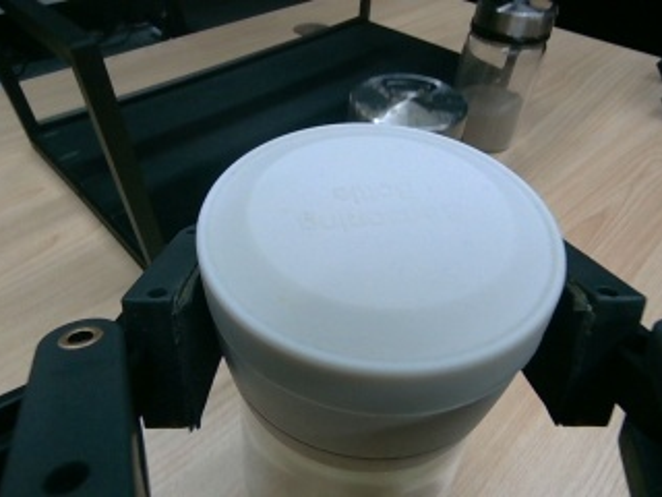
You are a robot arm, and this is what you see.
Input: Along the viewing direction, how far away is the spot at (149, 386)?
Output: roughly 7.9 cm
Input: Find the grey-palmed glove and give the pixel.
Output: not in view
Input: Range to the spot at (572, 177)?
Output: roughly 38.4 cm
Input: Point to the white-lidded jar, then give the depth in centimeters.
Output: (375, 270), 7.5 cm
